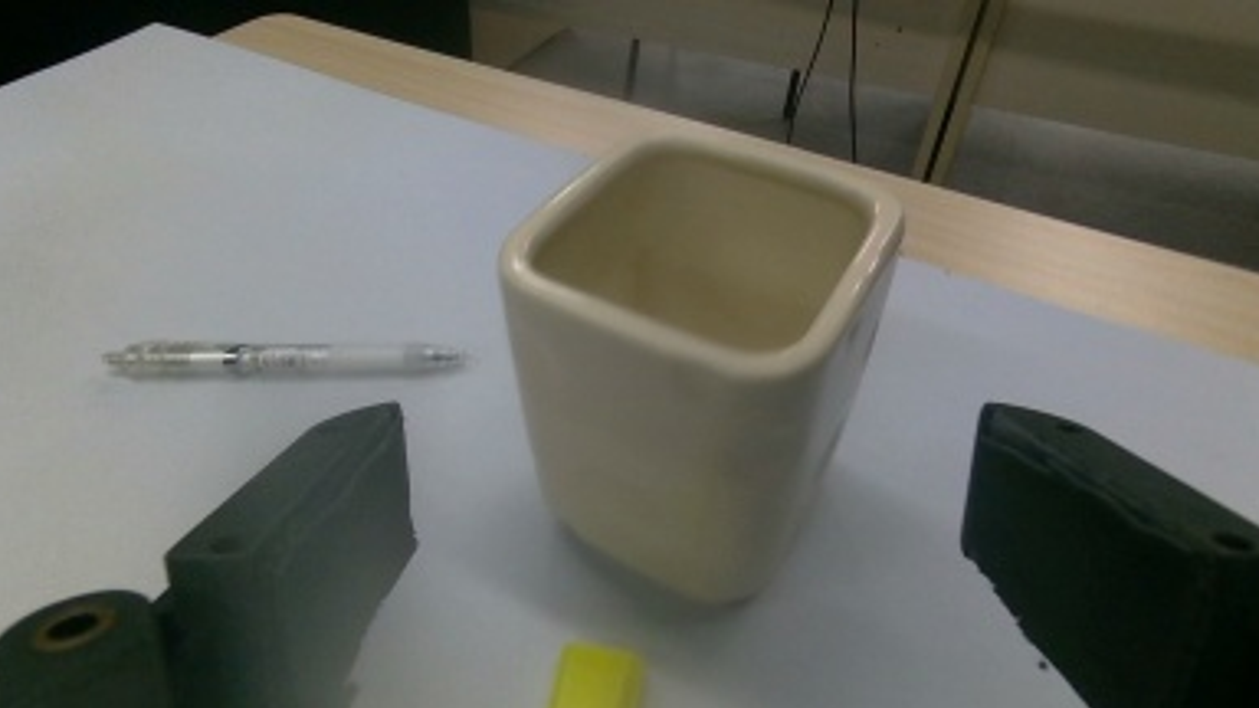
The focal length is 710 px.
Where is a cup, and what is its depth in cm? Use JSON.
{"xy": [696, 270], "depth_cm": 21.7}
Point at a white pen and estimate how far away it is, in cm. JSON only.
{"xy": [149, 358], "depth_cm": 28.5}
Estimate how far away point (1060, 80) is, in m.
1.186
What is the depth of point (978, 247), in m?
0.366
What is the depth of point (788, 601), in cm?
21.8
